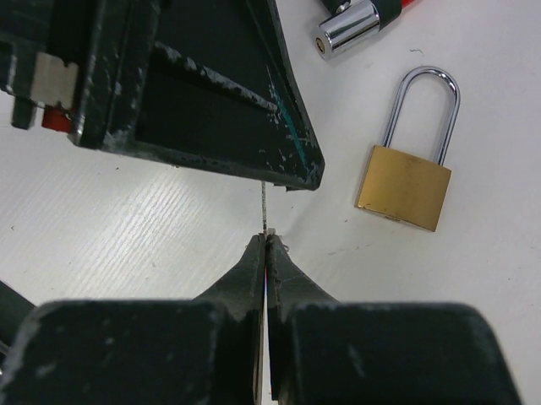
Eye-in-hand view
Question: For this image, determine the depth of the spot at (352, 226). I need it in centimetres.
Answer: 23.3 cm

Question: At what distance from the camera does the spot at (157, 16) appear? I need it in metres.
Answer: 0.068 m

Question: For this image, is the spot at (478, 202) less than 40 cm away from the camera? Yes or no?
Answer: Yes

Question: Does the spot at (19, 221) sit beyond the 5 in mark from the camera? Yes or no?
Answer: Yes

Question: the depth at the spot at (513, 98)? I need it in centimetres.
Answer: 24.2 cm

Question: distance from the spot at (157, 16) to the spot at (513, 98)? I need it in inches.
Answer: 10.7 in

